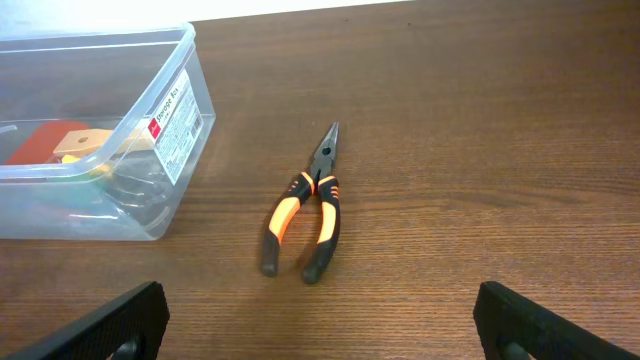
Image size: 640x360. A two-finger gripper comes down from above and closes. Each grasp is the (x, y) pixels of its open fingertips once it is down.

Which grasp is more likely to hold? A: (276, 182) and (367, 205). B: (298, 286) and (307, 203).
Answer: A

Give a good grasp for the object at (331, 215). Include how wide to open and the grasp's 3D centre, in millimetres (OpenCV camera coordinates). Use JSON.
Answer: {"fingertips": [[285, 185], [355, 199]], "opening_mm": 63, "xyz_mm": [2, 11, 277]}

